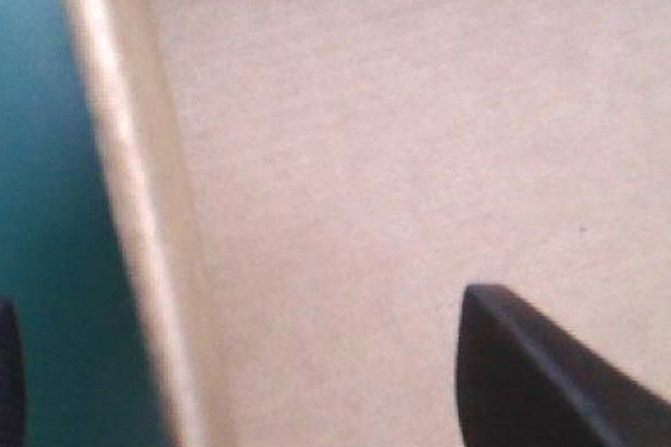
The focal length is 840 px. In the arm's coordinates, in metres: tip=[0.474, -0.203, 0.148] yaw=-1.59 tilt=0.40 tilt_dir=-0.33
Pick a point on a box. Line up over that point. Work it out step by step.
Box: at (428, 28)
Where the gripper would land: (202, 282)
Offset right in the image: about 0.052 m
Offset up in the image: about 0.054 m
Image right, in the arm's axes = (cos(yaw), sin(yaw)) = (cos(-1.59), sin(-1.59)) = (-0.019, -1.000)
Image up, in the arm's axes = (-sin(yaw), cos(yaw)) = (1.000, -0.019)
Move = offset right * image right + offset up * image up = 0.052 * (-0.019, -1.000) + 0.054 * (1.000, -0.019) = (0.053, -0.053) m
Target = tip + move = (0.474, -0.203) + (0.053, -0.053) = (0.527, -0.256) m
Distance to move = sqrt(0.053^2 + (-0.053)^2) = 0.075 m
Lined up before moving (within 0.02 m)? 0.075 >= 0.02, so no
